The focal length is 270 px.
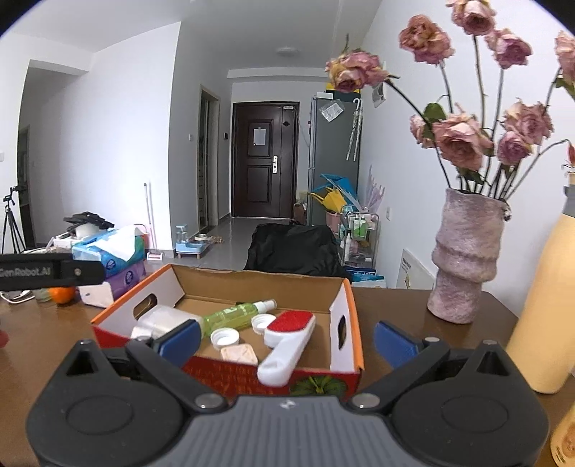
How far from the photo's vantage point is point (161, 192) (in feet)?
8.335

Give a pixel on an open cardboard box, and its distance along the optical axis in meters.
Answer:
[350, 323], 0.327 meters

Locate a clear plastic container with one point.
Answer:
(162, 318)

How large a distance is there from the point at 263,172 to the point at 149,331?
4.545 m

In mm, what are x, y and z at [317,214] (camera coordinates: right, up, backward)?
(324, 512, -2975)

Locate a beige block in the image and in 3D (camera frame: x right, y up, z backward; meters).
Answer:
(239, 354), at (-0.060, -0.115, -0.308)

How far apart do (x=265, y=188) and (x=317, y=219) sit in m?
1.972

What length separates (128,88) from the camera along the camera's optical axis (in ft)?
6.946

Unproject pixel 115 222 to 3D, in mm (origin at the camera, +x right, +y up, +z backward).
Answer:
(-2039, 438, -2649)

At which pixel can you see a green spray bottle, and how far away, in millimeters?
(237, 314), 407 millimeters

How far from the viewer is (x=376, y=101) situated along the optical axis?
74.05 inches

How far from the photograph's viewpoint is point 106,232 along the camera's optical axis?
1.548ft

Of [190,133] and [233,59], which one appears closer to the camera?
[190,133]

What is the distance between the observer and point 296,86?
3.940 metres

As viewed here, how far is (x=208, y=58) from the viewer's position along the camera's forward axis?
2.852 m

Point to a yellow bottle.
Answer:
[543, 305]

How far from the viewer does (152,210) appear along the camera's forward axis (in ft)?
8.540

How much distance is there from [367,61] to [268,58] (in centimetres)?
416.0

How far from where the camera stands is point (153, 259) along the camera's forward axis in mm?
2687

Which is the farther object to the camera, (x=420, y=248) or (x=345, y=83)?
(x=420, y=248)

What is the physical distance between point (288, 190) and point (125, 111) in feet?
9.981

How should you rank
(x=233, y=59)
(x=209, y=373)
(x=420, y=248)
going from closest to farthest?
(x=209, y=373) < (x=420, y=248) < (x=233, y=59)
